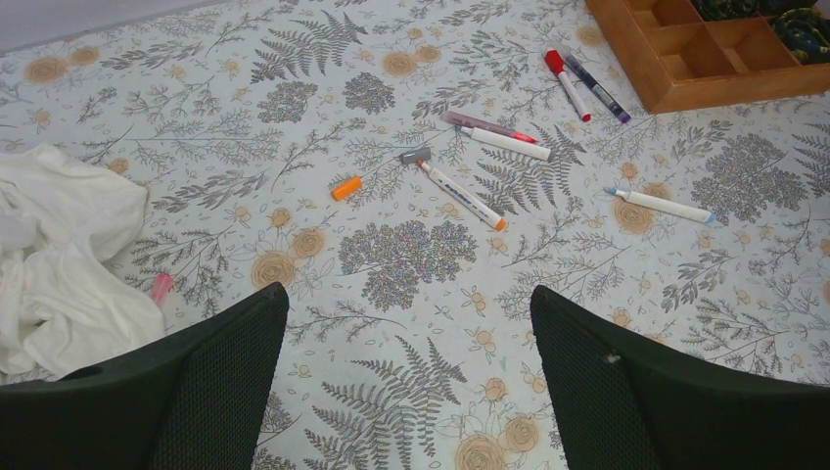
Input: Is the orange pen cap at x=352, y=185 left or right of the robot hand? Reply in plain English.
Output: Looks like left.
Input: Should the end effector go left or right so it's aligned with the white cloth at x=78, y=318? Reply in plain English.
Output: Confirmed: left.
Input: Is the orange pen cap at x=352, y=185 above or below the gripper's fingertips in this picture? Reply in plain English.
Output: The orange pen cap at x=352, y=185 appears above the gripper's fingertips in the picture.
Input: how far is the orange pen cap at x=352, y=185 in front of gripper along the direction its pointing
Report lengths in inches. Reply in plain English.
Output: 8.9 inches.
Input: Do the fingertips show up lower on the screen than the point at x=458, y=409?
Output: No.
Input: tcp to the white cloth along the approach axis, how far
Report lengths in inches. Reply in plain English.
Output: 2.8 inches in the pointing direction.
